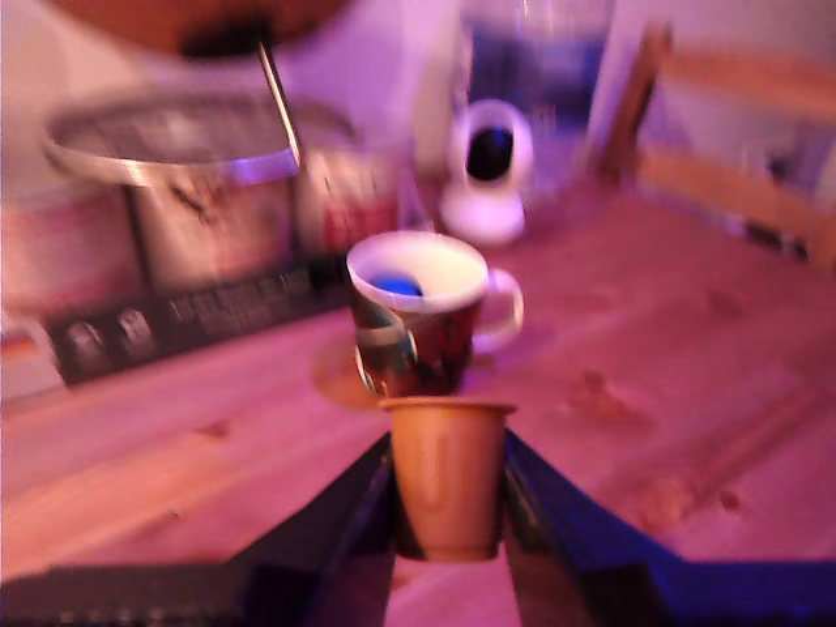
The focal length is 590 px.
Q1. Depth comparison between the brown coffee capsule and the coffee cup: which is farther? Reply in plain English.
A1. The coffee cup sits farther back.

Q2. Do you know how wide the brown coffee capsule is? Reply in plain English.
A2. Just about 1.9 cm.

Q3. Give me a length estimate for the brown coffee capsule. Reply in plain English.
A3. Roughly 2.8 cm.

